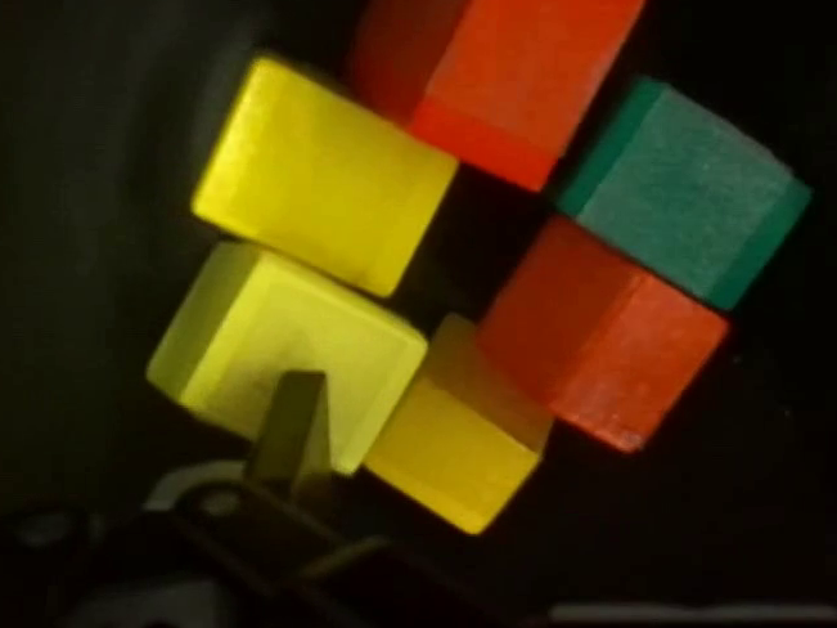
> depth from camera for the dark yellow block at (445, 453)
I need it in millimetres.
Roughly 165 mm.
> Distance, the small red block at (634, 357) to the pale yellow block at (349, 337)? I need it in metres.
About 0.046 m apart.
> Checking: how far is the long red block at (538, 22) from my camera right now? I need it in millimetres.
About 134 mm from the camera.
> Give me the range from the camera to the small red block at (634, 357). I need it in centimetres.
15.3 cm.
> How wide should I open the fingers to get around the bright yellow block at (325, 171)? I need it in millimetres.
It measures about 36 mm.
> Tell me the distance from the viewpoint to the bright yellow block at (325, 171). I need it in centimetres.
I'd estimate 15.1 cm.
